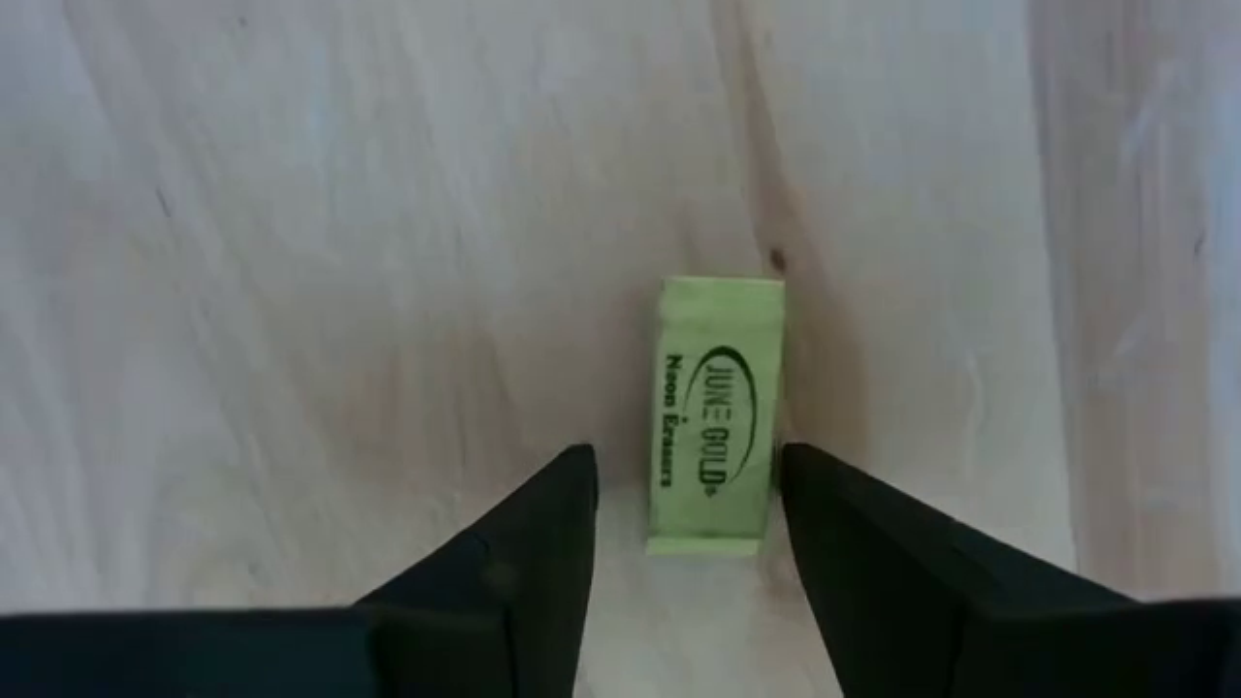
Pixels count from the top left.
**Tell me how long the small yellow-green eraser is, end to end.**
about 1.7 inches

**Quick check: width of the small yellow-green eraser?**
about 0.8 inches

